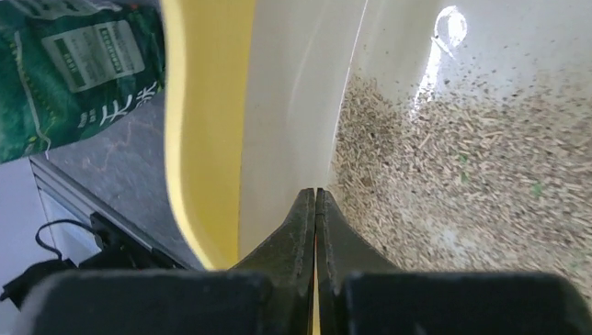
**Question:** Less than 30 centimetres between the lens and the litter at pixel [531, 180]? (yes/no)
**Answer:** yes

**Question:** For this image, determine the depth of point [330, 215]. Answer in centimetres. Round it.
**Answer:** about 11 centimetres

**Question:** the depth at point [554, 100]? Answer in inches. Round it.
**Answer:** about 8 inches

